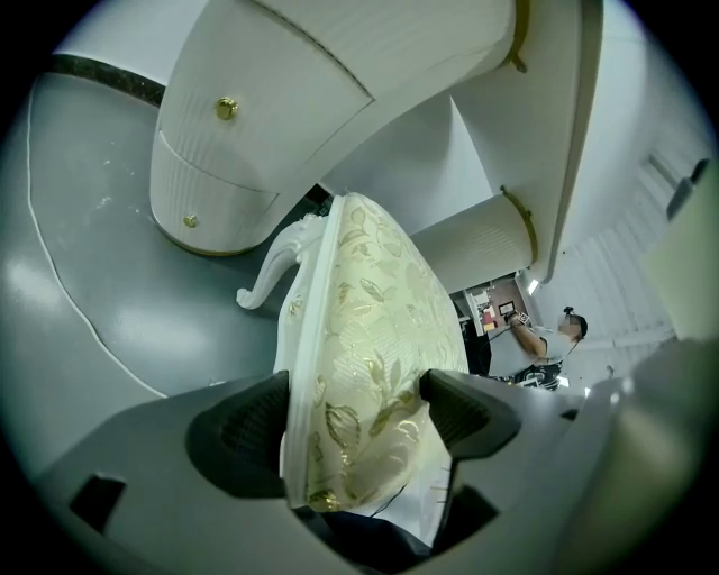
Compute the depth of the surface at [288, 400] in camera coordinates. It's about 77 millimetres away.
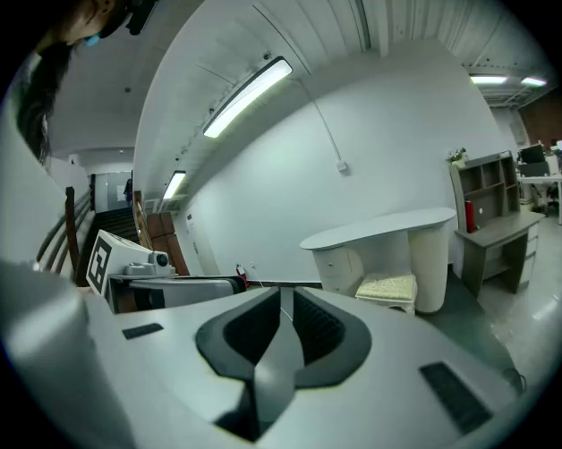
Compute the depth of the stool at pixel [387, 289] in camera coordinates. It's about 621 millimetres away.
